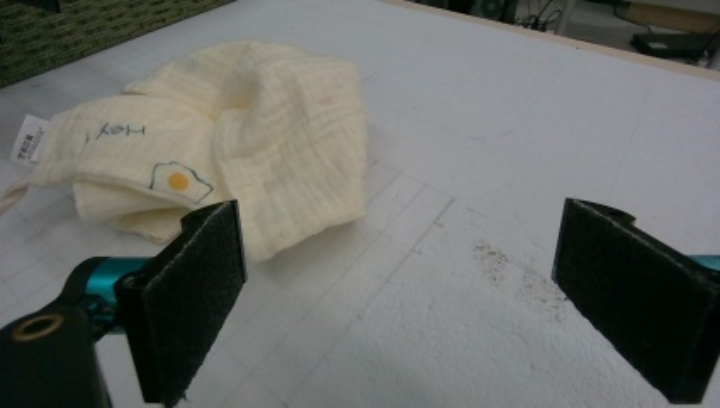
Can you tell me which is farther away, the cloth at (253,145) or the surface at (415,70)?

Farther: the surface at (415,70)

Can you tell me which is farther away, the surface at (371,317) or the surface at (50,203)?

Farther: the surface at (50,203)

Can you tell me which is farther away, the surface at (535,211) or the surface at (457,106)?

Farther: the surface at (457,106)

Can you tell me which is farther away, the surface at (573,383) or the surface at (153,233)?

Farther: the surface at (153,233)

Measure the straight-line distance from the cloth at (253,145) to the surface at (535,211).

It comes to 16.4 centimetres.

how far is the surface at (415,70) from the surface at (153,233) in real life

Roughly 25.3 centimetres.

